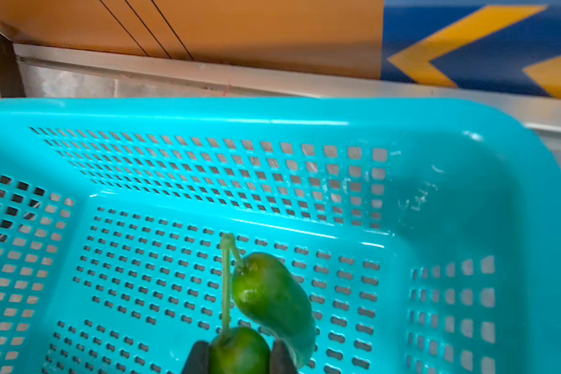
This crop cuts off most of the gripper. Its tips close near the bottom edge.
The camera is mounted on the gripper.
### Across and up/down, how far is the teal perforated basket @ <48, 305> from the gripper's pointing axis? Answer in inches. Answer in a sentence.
You'd move 6.9 inches left and 5.3 inches down.

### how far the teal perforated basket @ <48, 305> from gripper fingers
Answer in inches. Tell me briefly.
Roughly 10.3 inches.

